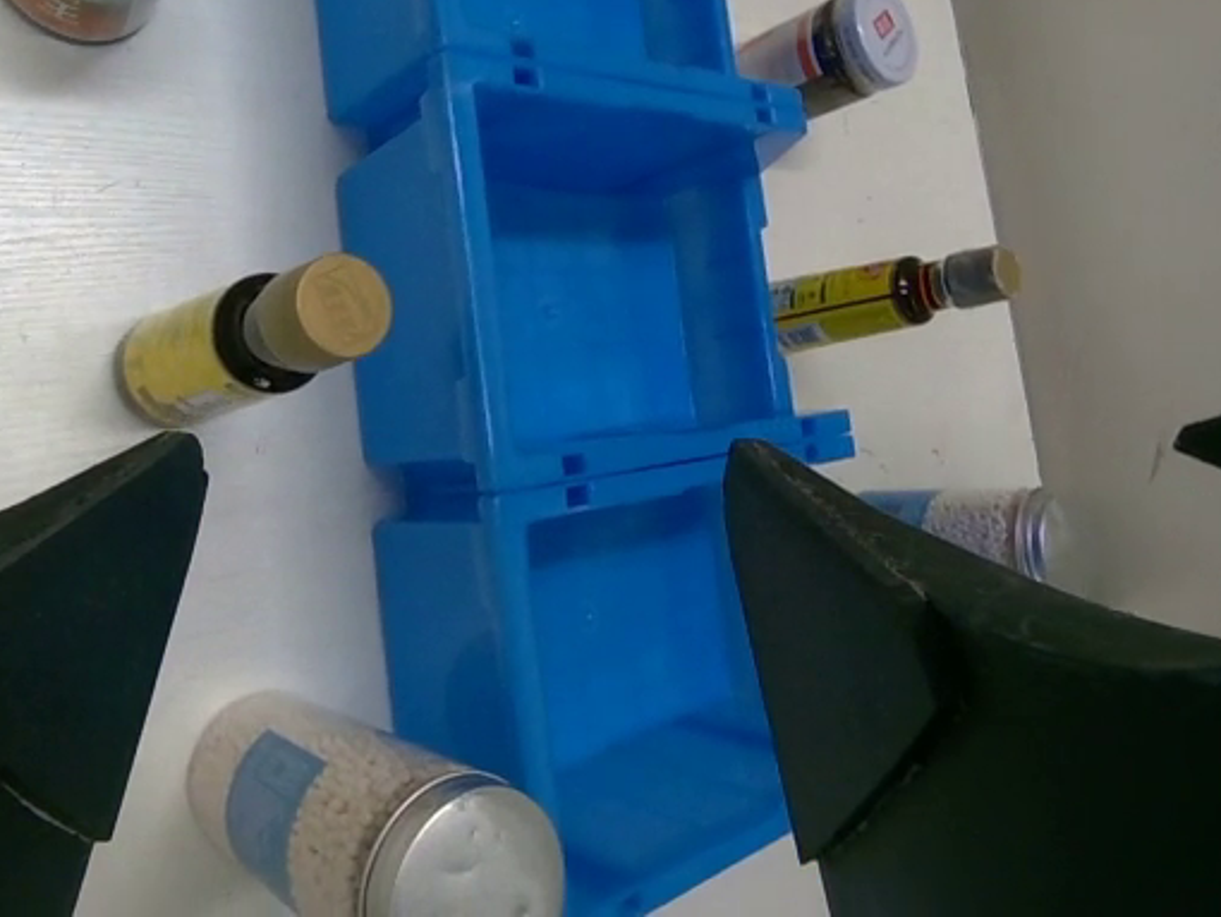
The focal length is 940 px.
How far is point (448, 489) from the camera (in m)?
0.38
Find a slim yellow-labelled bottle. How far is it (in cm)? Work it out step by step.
Pixel: (252, 341)
Endpoints: (235, 284), (274, 394)
Apparent size = √((274 - 235)² + (394 - 284)²) = 117 px
Real size ≈ 3.4 cm
Depth = focal length × real size / apparent size = 940 × 3.4 / 117 = 27.3 cm
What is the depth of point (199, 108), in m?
0.39
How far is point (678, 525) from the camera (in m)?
0.51
